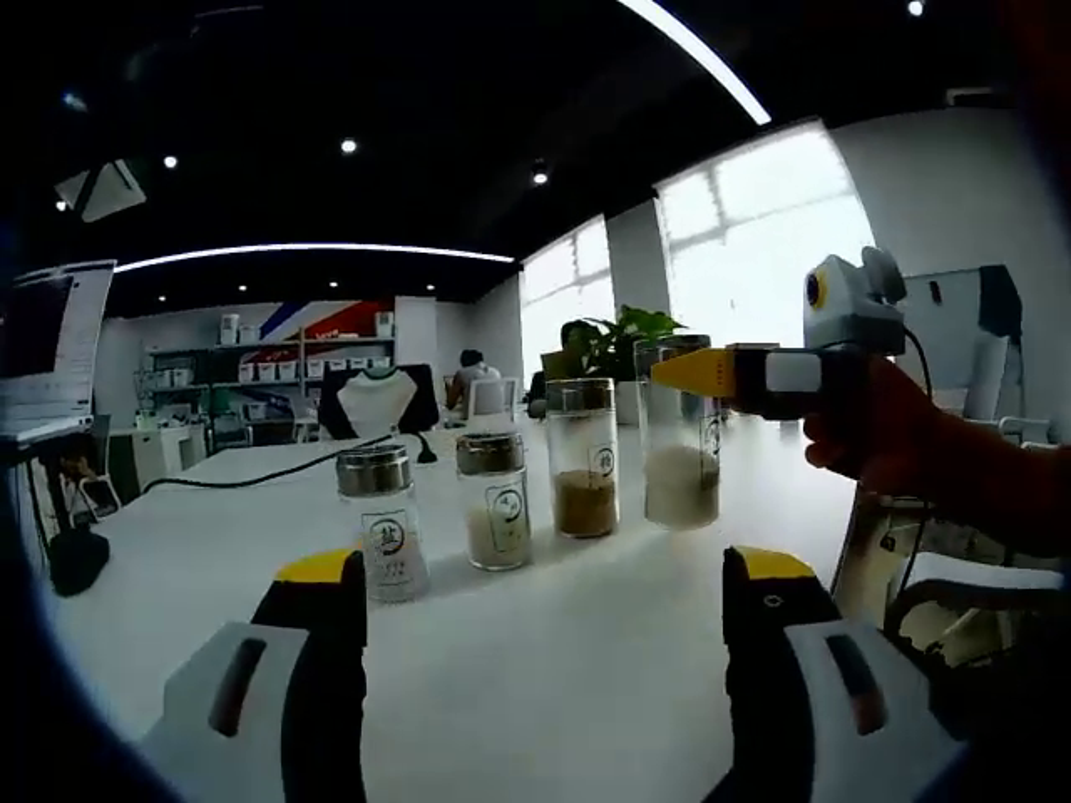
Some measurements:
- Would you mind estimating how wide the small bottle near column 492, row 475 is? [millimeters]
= 40
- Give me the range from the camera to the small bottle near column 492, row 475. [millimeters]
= 208
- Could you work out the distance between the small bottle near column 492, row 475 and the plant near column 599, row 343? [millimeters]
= 885
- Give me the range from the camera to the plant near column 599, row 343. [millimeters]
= 1046
